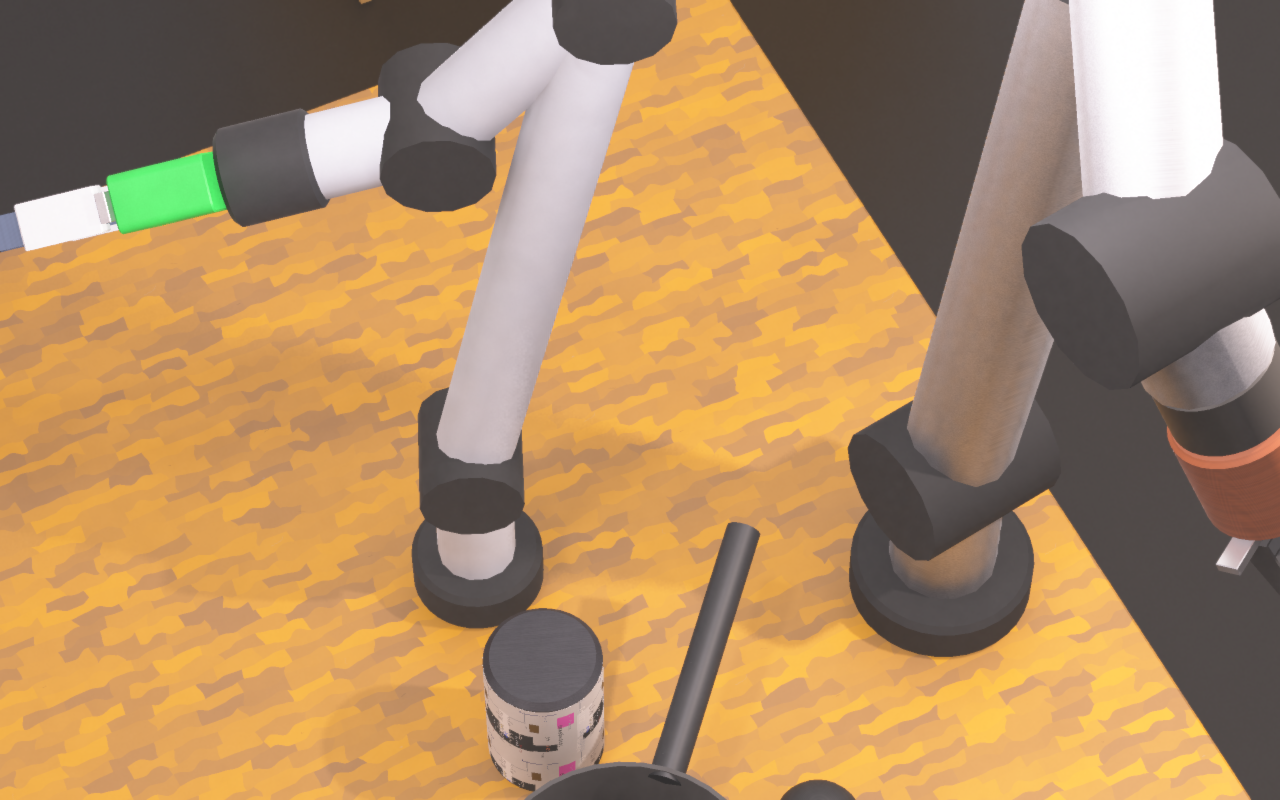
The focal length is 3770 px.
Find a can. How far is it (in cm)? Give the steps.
Location: (543, 696)
Endpoints: (538, 608), (550, 779)
Span in the image = √((550 − 538)² + (779 − 608)²) = 171 px
Actual span ≈ 11.3 cm
Distance = focal length × actual span / span in the image = 3770 × 11.3 / 171 = 249.1 cm
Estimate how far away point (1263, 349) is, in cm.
183.9
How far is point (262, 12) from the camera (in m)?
3.786
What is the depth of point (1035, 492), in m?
2.348
